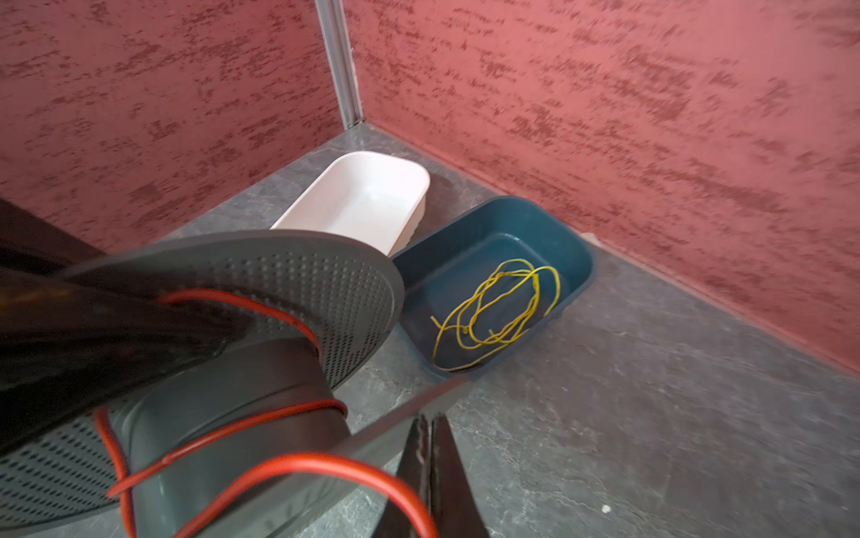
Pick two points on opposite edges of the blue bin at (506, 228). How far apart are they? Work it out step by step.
True span ≈ 24.0 cm
Edge pixels: (405, 333), (574, 233)
Span in pixels = √((574 - 405)² + (333 - 233)²) = 196 px
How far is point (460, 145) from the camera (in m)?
0.561
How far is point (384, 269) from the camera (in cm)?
14.6
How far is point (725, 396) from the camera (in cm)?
32.3
